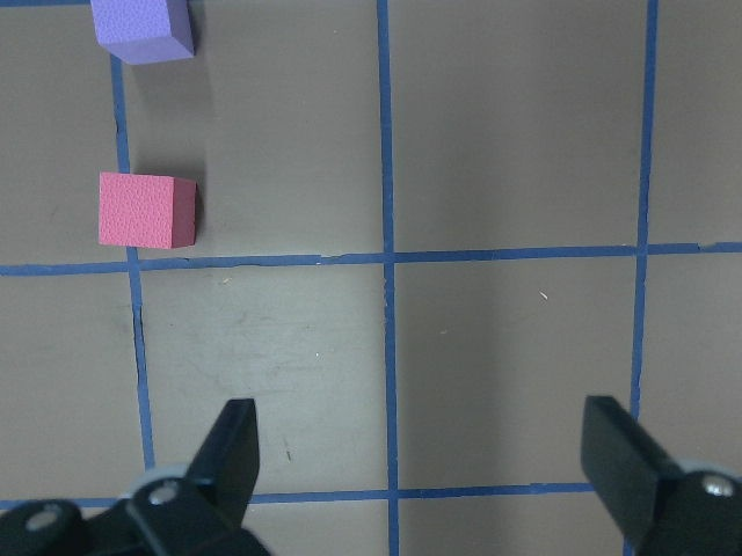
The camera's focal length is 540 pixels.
If I pad the canvas so the purple block at (143, 31) ends up centred, which side needs no padding, right or left?
A. right
B. left
Answer:
A. right
Which way, left or right, is the correct direction to pan the camera to centre the pinkish-red block at (147, 211)?
A. right
B. left
Answer:
B. left
Placing a thin print of this photo face up on a lightbox and looking down, which side would the purple block at (143, 31) appear on: right or left?
A. right
B. left
Answer:
B. left
Cropping slivers off the image's lower edge, which object is lost sooner, the purple block at (143, 31) or the pinkish-red block at (147, 211)?
A. the purple block
B. the pinkish-red block
Answer:
B. the pinkish-red block
